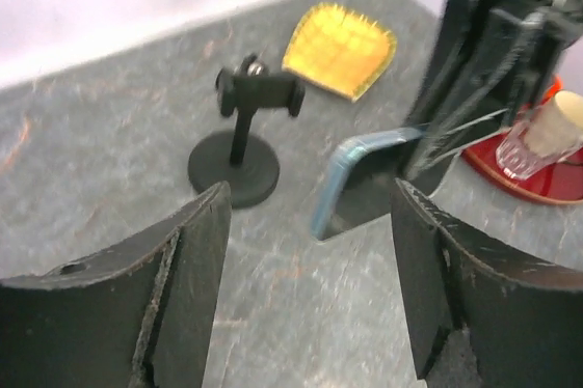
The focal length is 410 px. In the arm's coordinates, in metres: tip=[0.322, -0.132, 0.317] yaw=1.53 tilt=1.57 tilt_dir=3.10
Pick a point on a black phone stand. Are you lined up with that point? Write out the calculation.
Black phone stand: at (237, 157)
Where the gripper would land if lowered straight down: (246, 363)
Offset right in the picture: about -0.036 m
Offset up in the picture: about 0.210 m
Picture right, in the arm's axes = (cos(yaw), sin(yaw)) = (cos(1.53), sin(1.53)) = (0.041, 0.999)
Picture up, in the arm's axes = (-sin(yaw), cos(yaw)) = (-0.999, 0.041)
Move = offset right * picture right + offset up * picture up = -0.036 * (0.041, 0.999) + 0.210 * (-0.999, 0.041) = (-0.211, -0.027) m
New position = tip + move = (0.322, -0.132) + (-0.211, -0.027) = (0.111, -0.159) m
Distance to move = sqrt((-0.211)^2 + (-0.027)^2) = 0.213 m
Lined up (within 0.02 m)? 0.213 >= 0.02, so no
